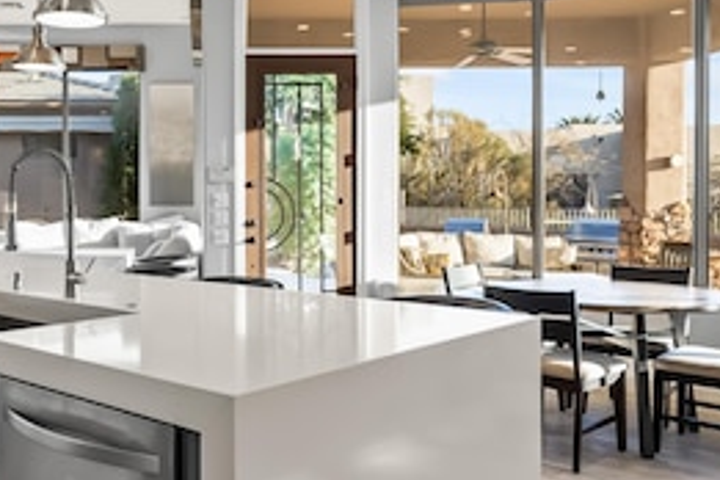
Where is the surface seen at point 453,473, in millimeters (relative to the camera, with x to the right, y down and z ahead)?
(183, 496, 1962)

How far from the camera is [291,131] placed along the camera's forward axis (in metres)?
6.71

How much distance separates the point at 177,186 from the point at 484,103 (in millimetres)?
4591

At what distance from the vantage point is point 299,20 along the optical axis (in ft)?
21.9

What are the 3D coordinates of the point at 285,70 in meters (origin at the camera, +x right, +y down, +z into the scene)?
(-0.60, -1.32, 6.64)

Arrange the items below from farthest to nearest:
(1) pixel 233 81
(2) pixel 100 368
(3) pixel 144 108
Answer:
(3) pixel 144 108, (1) pixel 233 81, (2) pixel 100 368

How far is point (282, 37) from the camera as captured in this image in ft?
21.8

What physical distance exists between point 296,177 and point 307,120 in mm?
457

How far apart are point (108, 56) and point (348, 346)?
29.6 feet

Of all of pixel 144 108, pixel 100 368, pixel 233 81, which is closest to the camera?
pixel 100 368

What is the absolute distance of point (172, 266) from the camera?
193 inches

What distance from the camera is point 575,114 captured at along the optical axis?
6.85m

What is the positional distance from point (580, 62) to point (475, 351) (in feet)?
17.2

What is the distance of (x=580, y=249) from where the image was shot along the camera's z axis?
695 centimetres

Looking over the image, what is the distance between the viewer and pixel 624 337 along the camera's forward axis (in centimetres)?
507

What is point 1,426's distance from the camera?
1737 mm

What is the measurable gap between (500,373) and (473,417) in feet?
0.51

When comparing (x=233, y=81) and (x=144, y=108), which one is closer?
(x=233, y=81)

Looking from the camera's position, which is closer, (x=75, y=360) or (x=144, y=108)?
(x=75, y=360)

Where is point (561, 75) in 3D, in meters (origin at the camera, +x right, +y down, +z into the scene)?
(1.45, -1.25, 6.87)

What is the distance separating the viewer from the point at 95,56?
9.96 metres

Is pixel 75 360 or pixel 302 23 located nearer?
pixel 75 360

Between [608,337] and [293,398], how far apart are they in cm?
373
